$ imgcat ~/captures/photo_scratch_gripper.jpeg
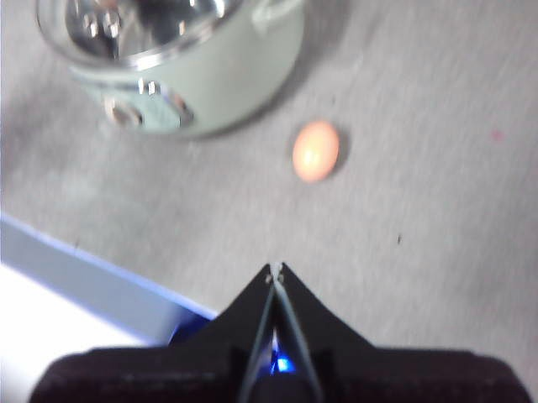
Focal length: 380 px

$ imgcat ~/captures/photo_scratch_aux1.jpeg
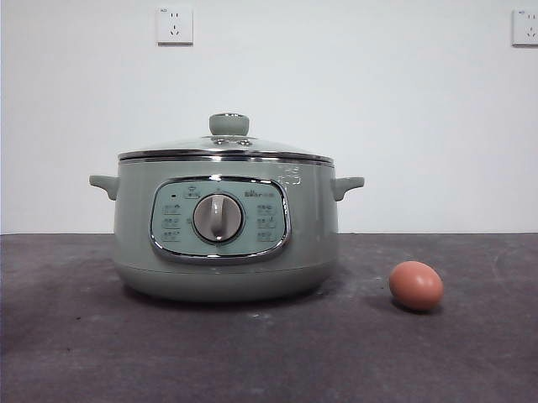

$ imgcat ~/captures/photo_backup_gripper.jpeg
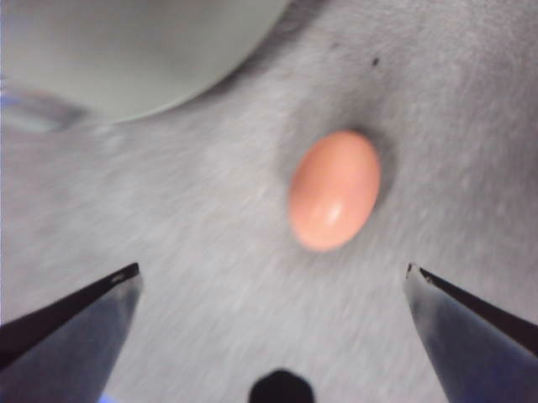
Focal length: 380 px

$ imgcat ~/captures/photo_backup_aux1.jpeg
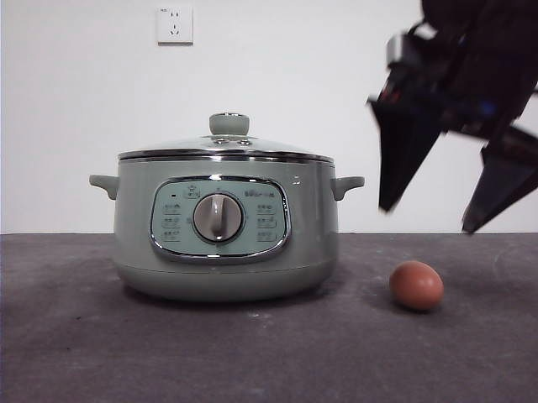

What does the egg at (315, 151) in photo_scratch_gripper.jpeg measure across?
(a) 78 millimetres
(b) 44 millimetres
b
